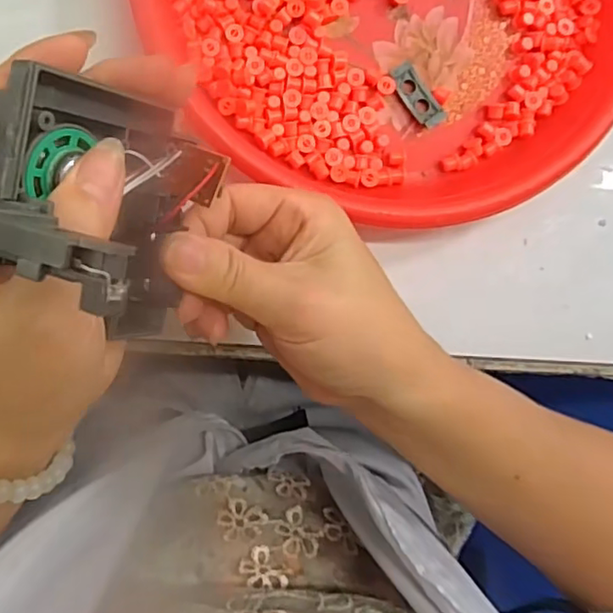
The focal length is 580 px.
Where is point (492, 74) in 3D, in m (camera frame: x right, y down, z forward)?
(0.095, -0.124, 0.306)

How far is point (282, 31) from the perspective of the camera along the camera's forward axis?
0.271 m

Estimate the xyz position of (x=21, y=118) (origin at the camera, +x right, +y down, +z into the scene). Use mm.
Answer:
(-76, -51, 139)

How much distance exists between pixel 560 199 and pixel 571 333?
0.231ft

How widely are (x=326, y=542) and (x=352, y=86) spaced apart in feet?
0.743

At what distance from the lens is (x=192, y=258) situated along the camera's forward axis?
193 mm

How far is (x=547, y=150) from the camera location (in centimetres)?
30.1

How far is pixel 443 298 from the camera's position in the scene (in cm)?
31.8

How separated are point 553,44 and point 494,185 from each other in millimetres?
84

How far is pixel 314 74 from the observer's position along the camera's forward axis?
27.8 centimetres

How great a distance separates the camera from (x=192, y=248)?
19.4cm

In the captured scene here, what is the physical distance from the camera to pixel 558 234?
328 millimetres

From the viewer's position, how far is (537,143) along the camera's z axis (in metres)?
0.305

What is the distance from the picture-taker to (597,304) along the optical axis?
34.0 cm

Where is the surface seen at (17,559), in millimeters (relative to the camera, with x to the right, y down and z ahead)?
(-116, 97, 235)
